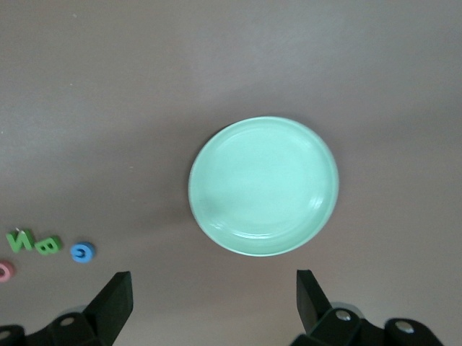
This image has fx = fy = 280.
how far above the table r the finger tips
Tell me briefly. The drop is 9.3 in.
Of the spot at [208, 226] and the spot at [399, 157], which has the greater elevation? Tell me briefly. It's the spot at [208, 226].
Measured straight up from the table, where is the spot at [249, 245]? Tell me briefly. Its height is 0.7 in.
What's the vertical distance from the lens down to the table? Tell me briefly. It's 14.8 in up.
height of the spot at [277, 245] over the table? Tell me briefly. It's 0.7 in up.
